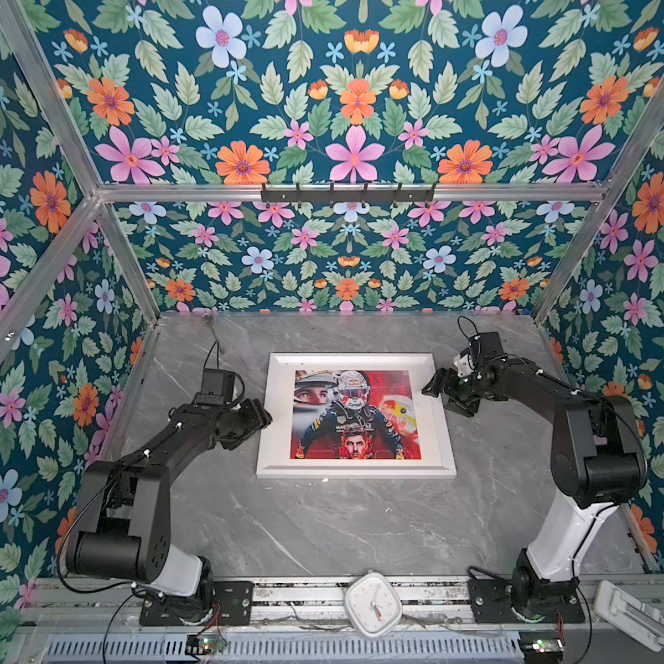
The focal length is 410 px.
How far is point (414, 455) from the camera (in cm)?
93.2
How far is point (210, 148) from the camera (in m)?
0.88
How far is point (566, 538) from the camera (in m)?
0.58
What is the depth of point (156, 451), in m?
0.53
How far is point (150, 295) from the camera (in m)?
1.20
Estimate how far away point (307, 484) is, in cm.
90.2
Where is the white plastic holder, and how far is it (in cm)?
(614, 604), 72.8 cm
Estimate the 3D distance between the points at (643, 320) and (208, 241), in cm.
103.7
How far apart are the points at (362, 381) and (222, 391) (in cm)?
42.2
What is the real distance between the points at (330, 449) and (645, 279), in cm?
77.3
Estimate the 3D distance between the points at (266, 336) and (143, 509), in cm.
75.8
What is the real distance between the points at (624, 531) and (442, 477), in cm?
37.6
